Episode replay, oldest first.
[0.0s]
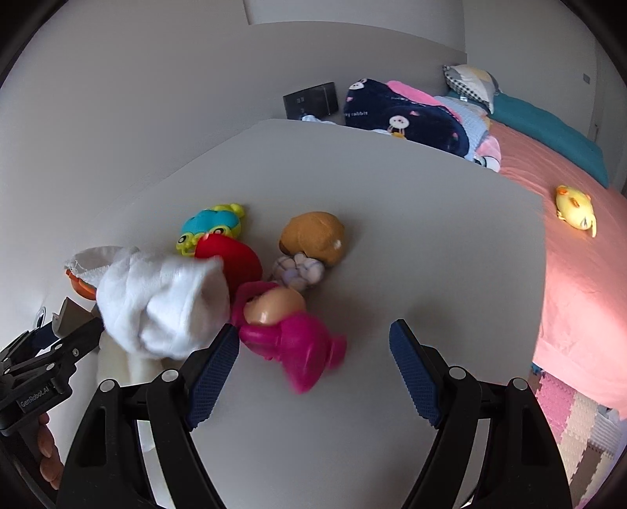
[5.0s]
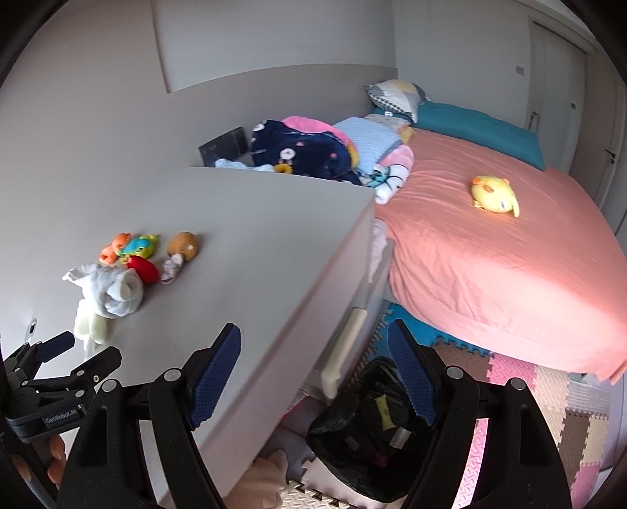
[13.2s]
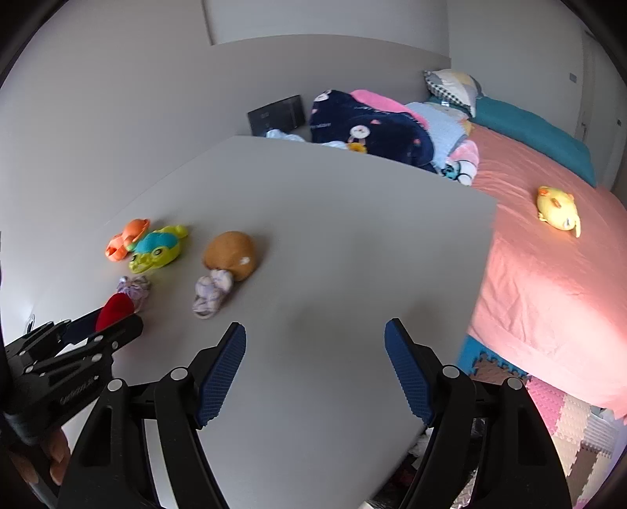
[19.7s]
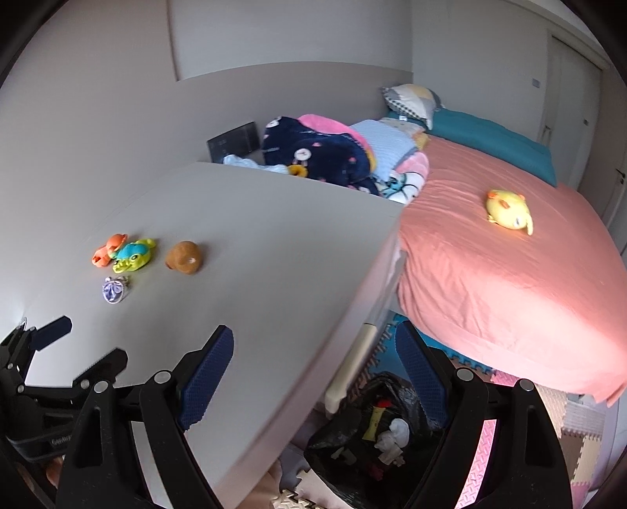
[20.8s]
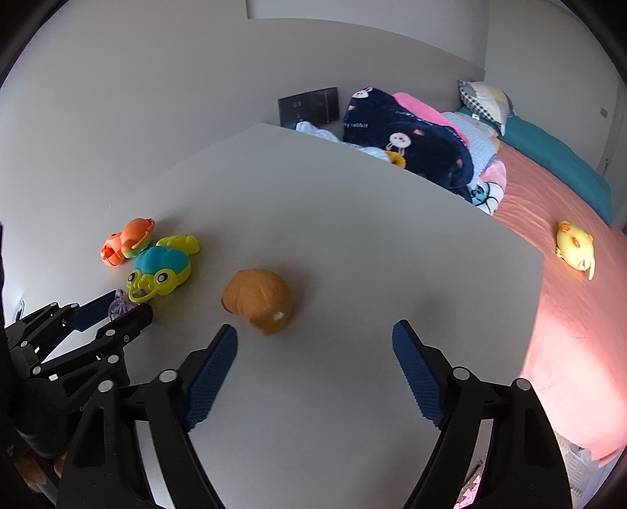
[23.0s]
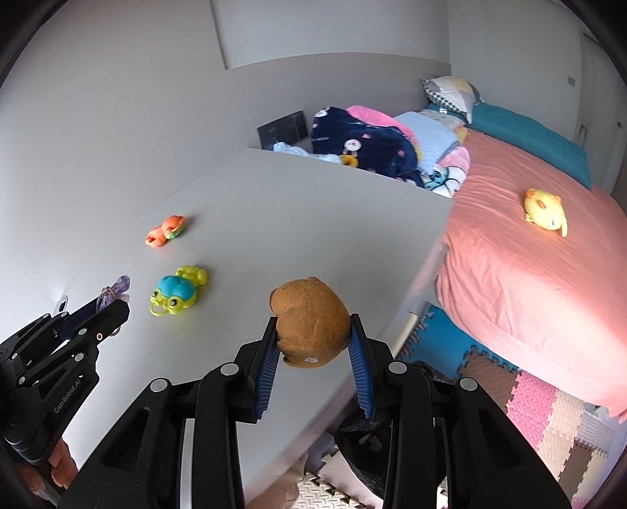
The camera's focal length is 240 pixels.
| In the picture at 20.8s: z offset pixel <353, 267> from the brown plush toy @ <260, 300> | 4.6 centimetres |
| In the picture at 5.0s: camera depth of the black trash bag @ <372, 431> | 66.3 centimetres |
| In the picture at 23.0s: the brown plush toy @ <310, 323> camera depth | 9.8 centimetres |
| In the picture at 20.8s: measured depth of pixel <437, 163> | 36.5 centimetres |
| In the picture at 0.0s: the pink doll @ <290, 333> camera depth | 10.7 centimetres |
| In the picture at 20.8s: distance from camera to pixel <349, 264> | 17.8 centimetres |
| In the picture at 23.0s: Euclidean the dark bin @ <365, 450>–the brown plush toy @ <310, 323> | 73.9 centimetres |
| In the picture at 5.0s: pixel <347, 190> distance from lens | 35.3 centimetres |
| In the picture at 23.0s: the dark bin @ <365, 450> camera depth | 56.5 centimetres |
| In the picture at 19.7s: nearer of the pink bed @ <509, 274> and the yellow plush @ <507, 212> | The pink bed |
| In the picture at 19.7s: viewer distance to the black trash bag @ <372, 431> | 66.2 centimetres |
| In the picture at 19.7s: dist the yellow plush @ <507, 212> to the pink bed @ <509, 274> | 25.5 centimetres |
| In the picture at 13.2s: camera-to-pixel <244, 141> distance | 40.4 centimetres |
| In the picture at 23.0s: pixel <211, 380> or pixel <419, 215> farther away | Pixel <419, 215> |
